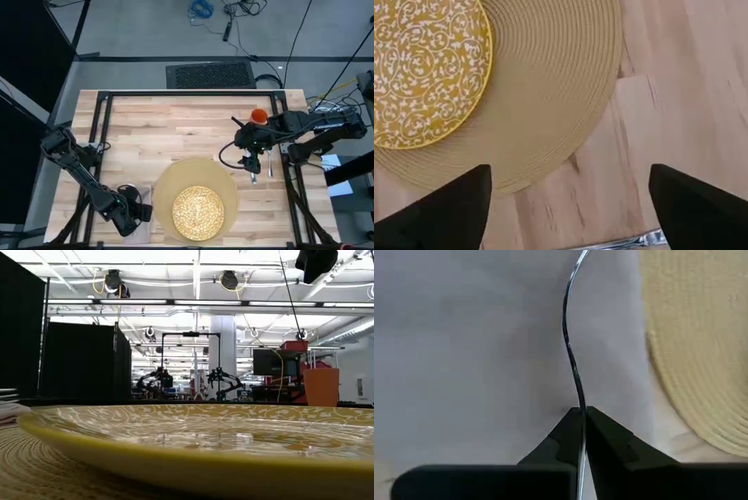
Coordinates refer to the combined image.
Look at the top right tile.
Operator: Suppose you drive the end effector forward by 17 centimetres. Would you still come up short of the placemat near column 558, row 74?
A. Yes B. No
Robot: A
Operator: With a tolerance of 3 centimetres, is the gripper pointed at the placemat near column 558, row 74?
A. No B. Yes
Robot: B
